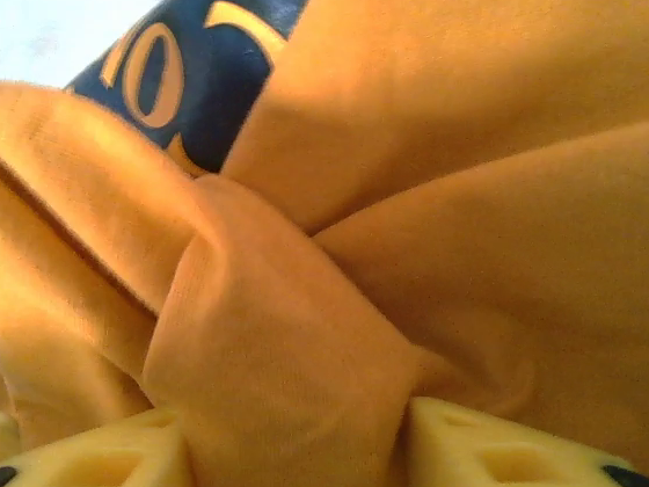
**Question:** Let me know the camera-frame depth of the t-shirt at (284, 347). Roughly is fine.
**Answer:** Roughly 7 cm.

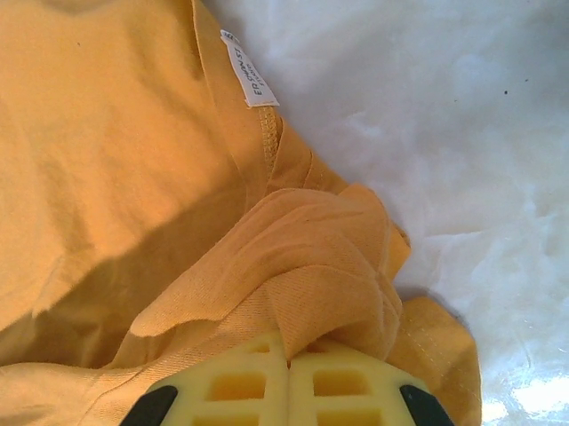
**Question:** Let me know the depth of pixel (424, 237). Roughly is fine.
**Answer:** Roughly 16 cm.

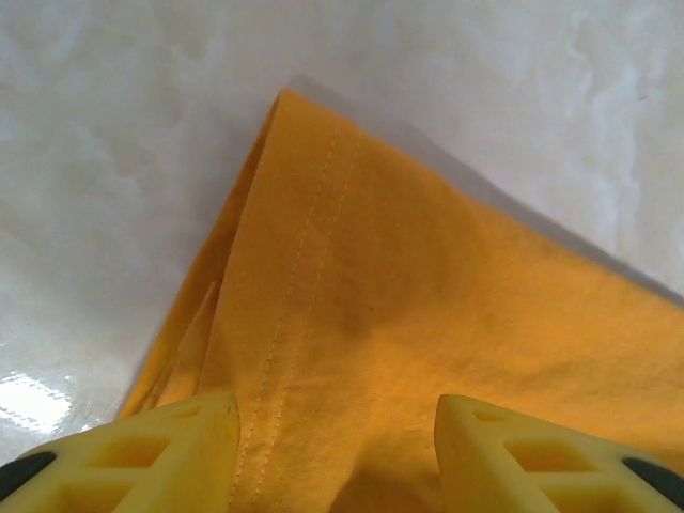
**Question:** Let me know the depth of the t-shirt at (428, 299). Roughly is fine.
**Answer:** Roughly 12 cm.

